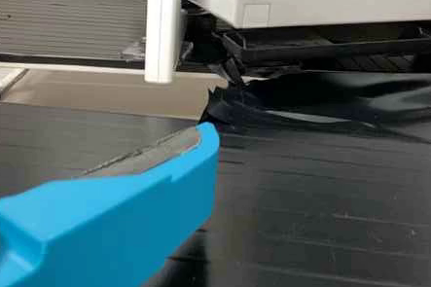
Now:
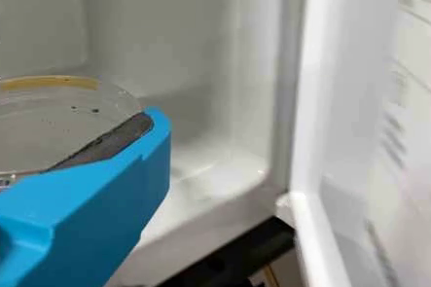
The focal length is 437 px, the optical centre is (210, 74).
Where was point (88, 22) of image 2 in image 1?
out of view
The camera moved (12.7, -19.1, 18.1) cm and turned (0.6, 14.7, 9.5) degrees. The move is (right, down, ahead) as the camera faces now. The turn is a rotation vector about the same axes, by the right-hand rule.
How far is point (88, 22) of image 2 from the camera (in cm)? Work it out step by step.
In image 1: out of view, so can't triangulate
Depth by eye ≈ 44.8 cm
